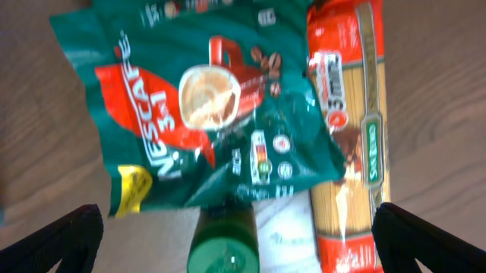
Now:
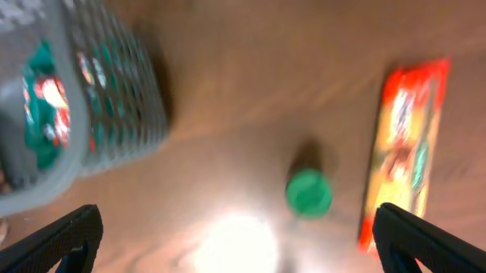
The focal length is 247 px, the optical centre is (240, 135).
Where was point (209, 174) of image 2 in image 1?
hidden
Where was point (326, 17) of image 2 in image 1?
out of view
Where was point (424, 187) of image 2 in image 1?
[386, 177]
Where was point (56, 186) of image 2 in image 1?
out of view
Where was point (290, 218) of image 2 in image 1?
hidden
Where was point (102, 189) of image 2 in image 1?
out of view
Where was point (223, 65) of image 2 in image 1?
[33, 82]
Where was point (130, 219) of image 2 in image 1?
out of view
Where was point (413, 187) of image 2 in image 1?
[371, 185]
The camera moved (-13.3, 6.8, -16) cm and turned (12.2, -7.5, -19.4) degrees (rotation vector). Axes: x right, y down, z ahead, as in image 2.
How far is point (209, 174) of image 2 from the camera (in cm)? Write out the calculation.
Same point in image 1: hidden, so can't triangulate
Estimated depth ≈ 46.1 cm
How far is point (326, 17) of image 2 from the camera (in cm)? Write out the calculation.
Same point in image 1: out of view, so can't triangulate
Estimated depth ≈ 43.1 cm
